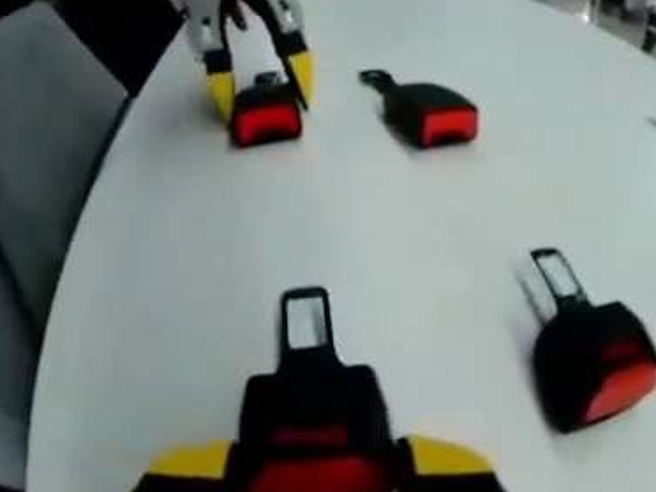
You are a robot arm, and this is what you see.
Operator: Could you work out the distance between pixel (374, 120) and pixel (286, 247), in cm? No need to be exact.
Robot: approx 15 cm
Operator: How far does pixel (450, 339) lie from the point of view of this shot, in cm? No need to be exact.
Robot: Estimated at 15 cm.
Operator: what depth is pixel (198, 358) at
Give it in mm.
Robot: I'd say 151 mm.
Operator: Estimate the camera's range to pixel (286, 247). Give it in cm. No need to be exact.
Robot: 19 cm from the camera.
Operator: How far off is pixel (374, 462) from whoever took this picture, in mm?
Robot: The camera is 96 mm from pixel (374, 462).
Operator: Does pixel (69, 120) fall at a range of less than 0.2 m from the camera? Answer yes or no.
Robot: no
